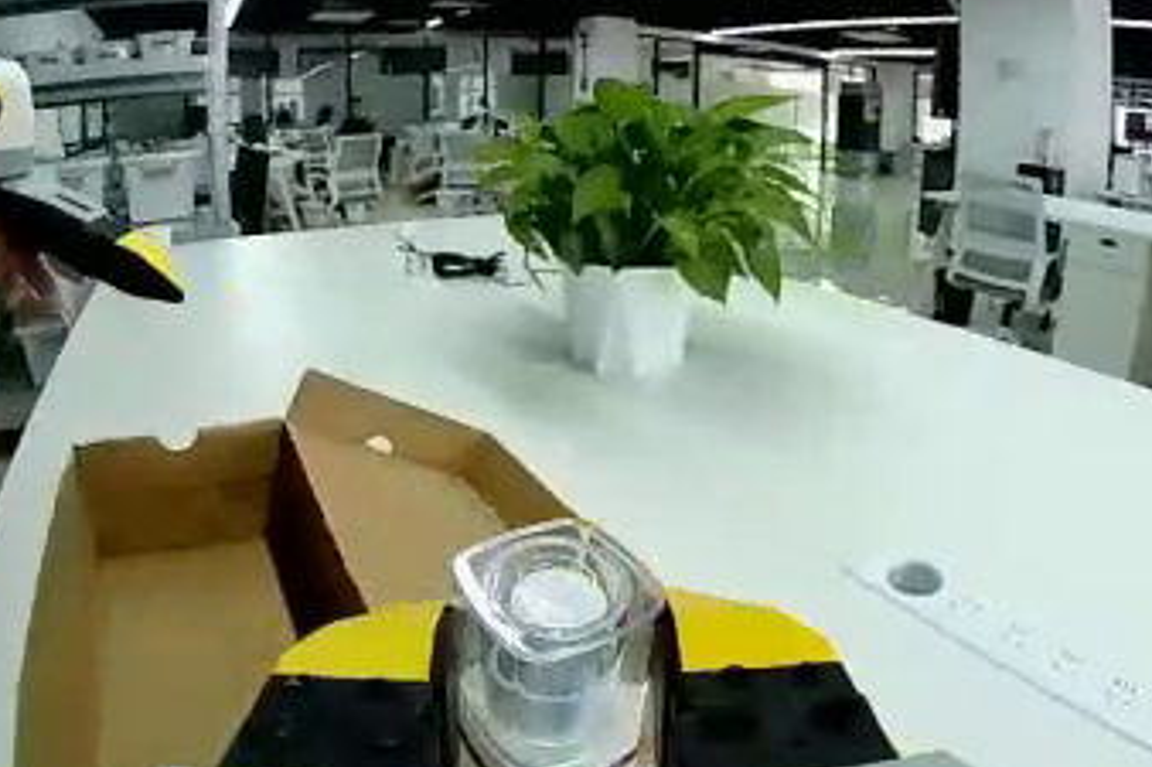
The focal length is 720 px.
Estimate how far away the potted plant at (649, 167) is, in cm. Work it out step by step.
Actual size ≈ 25.1 cm
Edges: (606, 83), (719, 301)
Apparent size = √((719 - 606)² + (301 - 83)²) = 246 px
Distance from the camera = focal length · actual size / apparent size = 720 · 25.1 / 246 = 73.5 cm
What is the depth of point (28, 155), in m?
0.305
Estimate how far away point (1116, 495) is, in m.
0.466
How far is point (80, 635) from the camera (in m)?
0.288
